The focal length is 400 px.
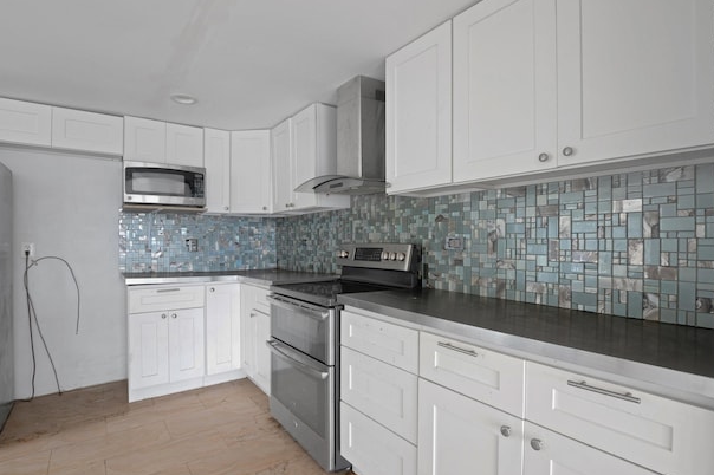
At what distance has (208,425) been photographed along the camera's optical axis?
2474mm

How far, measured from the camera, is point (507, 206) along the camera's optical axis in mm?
1852

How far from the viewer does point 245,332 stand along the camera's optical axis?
315 centimetres

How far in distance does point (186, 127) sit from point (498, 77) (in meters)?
2.63

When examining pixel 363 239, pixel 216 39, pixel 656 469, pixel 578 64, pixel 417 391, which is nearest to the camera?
pixel 656 469

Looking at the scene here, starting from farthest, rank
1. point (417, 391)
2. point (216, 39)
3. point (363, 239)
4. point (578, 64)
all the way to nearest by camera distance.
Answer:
1. point (363, 239)
2. point (216, 39)
3. point (417, 391)
4. point (578, 64)

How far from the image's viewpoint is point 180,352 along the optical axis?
2.99m

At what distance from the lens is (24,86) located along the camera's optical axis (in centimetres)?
242

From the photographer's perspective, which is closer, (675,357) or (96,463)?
(675,357)

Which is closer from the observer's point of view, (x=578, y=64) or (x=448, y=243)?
(x=578, y=64)

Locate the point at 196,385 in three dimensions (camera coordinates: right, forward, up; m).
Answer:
(-1.26, 3.10, -1.16)

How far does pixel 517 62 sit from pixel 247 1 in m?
1.08

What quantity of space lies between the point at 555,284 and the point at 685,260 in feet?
1.45

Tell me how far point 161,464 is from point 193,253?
6.39ft

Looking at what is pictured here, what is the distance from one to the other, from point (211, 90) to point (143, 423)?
217 cm

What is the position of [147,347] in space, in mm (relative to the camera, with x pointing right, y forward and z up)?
(-1522, 2859, -802)

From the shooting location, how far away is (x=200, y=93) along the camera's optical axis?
2592mm

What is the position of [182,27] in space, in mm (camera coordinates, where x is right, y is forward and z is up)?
(-793, 1799, 954)

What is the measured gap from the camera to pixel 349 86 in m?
2.42

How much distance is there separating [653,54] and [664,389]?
0.88 metres

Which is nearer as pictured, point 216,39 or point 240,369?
point 216,39

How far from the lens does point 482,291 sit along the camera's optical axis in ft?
6.43

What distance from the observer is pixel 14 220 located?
9.54 ft
